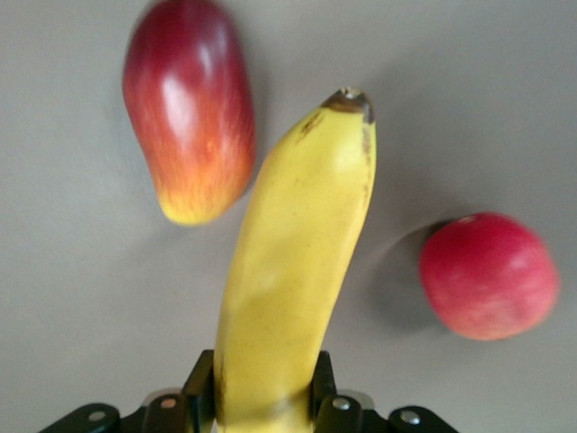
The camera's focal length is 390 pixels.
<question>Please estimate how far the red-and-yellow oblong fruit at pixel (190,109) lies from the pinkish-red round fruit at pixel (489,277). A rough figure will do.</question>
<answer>Close to 186mm.</answer>
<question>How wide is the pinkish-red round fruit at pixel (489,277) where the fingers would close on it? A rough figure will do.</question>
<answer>Around 76mm, I'd say.</answer>
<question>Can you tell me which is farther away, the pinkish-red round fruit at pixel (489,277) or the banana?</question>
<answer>The pinkish-red round fruit, by depth.</answer>
